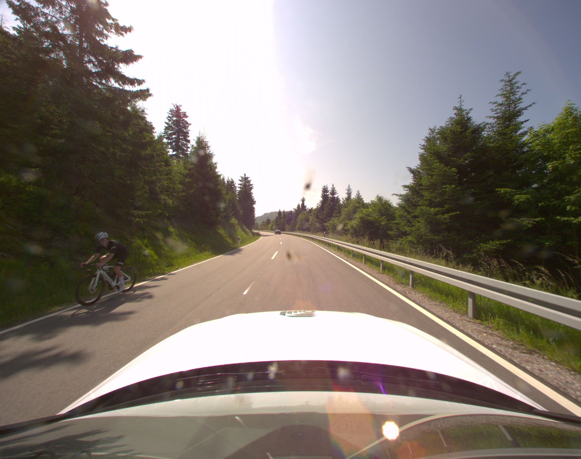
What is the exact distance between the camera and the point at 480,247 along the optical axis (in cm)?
966

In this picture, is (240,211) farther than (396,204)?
Yes

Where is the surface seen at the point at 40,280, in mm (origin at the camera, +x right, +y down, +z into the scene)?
(-7254, 1490, 6216)

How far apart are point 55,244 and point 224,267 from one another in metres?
6.07

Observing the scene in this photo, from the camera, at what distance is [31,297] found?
571cm

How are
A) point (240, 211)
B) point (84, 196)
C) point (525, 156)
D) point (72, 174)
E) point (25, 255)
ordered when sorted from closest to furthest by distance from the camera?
point (25, 255) → point (525, 156) → point (84, 196) → point (72, 174) → point (240, 211)

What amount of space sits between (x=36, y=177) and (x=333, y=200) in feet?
151

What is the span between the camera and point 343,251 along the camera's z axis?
13.8 metres

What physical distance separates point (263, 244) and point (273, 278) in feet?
54.9

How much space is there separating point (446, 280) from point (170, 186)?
68.3ft

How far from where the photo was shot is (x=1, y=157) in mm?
8926

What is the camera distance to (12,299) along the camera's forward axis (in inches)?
211

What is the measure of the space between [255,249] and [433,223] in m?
12.6

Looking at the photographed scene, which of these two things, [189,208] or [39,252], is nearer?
[39,252]

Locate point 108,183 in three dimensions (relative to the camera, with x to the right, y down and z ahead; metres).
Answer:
(-10.45, -2.49, 12.20)

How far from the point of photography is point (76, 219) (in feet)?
29.8

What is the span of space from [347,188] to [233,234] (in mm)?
30392

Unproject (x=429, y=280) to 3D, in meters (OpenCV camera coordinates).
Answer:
(3.21, 1.23, 5.17)

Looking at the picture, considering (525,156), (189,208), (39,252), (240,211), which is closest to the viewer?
(39,252)

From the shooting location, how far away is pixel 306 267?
8.88 metres

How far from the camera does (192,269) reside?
9078mm

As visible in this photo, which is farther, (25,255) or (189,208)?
(189,208)

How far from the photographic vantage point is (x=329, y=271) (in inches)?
314
